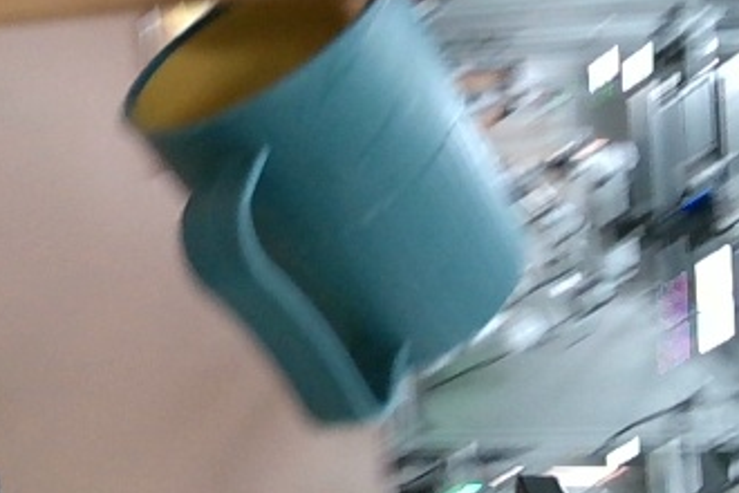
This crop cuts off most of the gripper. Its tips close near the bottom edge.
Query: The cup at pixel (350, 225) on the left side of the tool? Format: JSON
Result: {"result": false}
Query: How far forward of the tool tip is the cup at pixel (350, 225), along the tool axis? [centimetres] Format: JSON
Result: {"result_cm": 3.9}
